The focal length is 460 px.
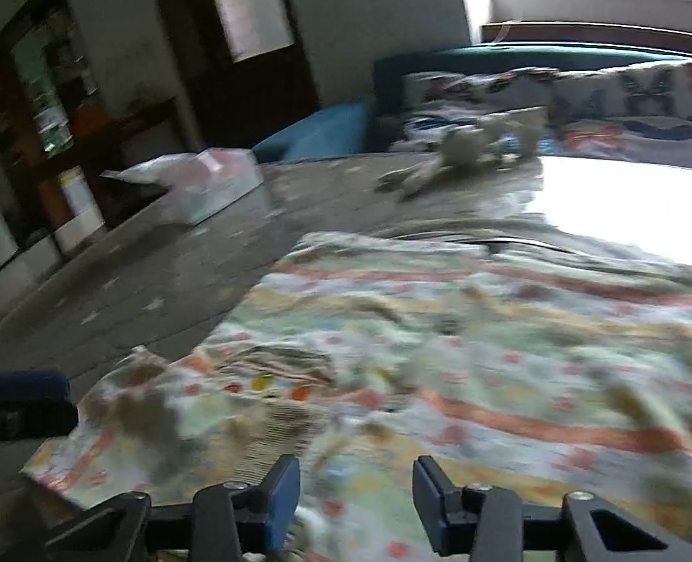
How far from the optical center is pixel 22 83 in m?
3.237

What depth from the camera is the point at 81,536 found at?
63mm

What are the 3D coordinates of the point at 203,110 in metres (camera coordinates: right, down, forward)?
(-0.847, -1.050, 2.575)

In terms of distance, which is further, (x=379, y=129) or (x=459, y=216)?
(x=379, y=129)

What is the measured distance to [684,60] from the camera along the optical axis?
1189 mm

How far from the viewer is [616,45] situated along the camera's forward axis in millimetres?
1448

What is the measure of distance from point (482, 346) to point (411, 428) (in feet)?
0.240

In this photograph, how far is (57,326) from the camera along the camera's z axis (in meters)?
0.431

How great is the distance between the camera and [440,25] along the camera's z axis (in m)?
1.697

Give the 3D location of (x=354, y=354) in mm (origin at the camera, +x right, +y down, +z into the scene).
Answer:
(5, 44, 276)

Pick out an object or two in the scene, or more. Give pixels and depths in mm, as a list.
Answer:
- patterned shirt (479, 371): 241 mm
- bed (168, 309): 387 mm

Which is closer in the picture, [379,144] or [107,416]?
[107,416]

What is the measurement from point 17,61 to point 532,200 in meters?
4.623

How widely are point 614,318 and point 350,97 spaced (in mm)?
2003

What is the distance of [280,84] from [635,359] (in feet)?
8.214

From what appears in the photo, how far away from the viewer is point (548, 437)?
0.190 metres

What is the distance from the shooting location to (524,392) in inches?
8.66

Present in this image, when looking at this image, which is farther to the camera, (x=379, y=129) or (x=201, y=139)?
(x=201, y=139)
